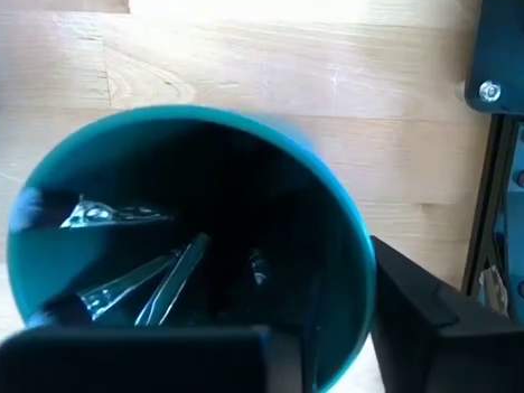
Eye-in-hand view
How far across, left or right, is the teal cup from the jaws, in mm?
Left by 61 mm
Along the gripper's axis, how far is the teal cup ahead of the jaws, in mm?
About 18 mm
